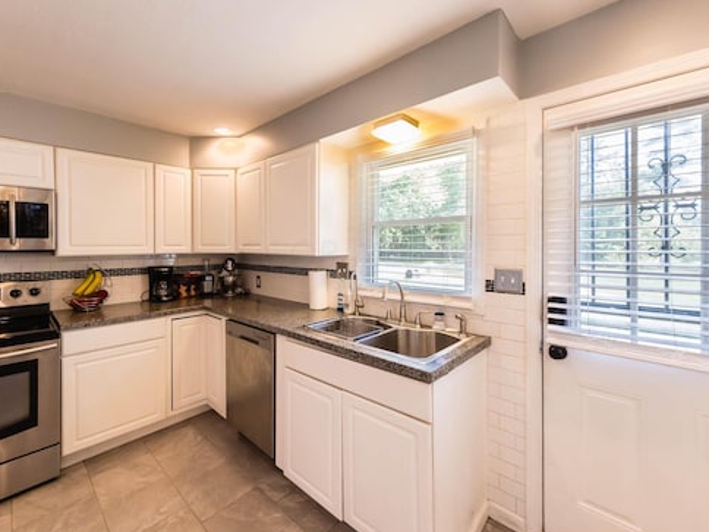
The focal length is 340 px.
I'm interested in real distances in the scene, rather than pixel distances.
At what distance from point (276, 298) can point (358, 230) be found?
3.58 ft

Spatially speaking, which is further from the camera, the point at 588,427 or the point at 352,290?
the point at 352,290

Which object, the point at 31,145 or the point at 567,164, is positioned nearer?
the point at 567,164

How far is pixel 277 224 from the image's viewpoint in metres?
2.56

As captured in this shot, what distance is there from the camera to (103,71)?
178 cm

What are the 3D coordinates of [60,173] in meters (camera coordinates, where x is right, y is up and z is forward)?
(-2.08, 0.65, 2.19)

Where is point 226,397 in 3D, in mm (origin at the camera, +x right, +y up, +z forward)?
(-963, -973, 2463)

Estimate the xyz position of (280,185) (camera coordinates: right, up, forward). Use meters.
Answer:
(-0.58, 0.62, 2.51)

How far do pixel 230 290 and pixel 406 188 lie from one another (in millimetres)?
1972

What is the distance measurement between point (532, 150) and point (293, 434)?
1.95 metres

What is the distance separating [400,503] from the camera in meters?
1.47

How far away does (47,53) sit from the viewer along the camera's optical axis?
1589 millimetres

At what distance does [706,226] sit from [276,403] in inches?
84.3

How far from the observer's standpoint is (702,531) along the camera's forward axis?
1399mm

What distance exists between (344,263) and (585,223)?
1.48 meters

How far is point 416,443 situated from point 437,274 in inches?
38.7

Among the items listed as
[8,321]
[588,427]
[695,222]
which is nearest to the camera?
[695,222]

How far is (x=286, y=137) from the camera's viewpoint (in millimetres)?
2451

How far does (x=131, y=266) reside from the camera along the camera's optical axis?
280 centimetres

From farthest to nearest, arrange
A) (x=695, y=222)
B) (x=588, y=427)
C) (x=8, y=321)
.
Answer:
(x=8, y=321) → (x=588, y=427) → (x=695, y=222)

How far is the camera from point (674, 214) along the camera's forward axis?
1390 mm

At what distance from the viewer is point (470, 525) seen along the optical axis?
168cm
